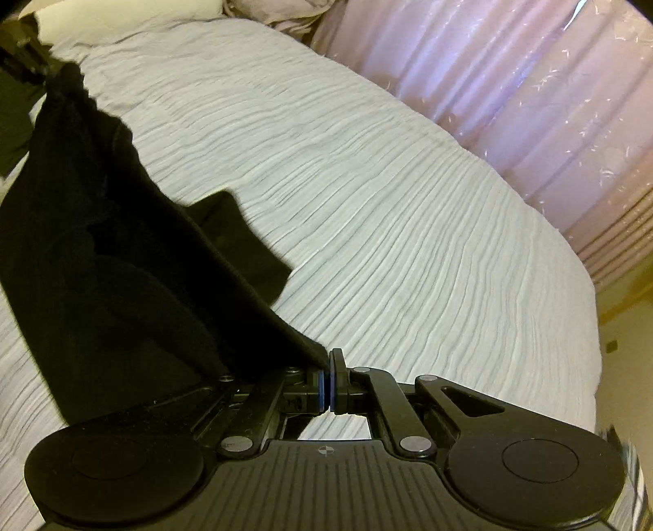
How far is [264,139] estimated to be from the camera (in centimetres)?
58.3

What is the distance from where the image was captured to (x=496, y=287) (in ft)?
1.890

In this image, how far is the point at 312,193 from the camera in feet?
1.796

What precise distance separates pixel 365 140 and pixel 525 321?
0.573 metres

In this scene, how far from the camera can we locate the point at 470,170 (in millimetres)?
805

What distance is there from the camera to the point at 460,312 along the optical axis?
19.94 inches

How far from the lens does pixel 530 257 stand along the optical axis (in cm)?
69.5

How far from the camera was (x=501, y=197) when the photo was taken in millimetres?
797

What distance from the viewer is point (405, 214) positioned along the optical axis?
1.953ft

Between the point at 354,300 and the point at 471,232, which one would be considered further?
the point at 471,232

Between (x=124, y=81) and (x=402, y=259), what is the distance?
84.8cm

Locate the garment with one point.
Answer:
(106, 261)

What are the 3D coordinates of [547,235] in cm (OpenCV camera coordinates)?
(79.3, -14.9, 82.3)

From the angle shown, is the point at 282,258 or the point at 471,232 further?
the point at 471,232

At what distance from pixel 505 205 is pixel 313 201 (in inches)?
24.88

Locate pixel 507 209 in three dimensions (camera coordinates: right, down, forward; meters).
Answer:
(0.575, -0.209, 0.777)

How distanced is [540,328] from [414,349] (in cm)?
40.3
